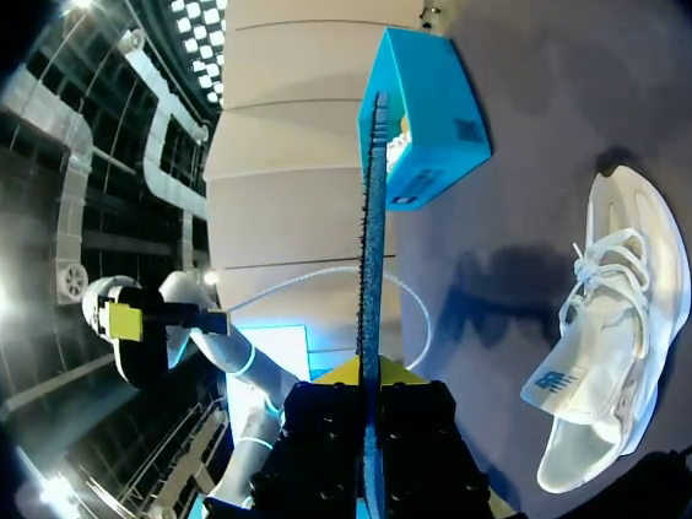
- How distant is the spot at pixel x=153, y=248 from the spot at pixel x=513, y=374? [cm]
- roughly 591.9 cm
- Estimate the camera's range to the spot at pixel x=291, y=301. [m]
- roughly 1.923 m
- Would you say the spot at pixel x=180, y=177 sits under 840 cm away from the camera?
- yep
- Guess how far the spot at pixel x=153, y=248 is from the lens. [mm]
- roughly 4335 mm
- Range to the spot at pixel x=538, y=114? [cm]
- roughly 22.2 cm
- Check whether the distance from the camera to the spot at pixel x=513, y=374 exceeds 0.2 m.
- yep
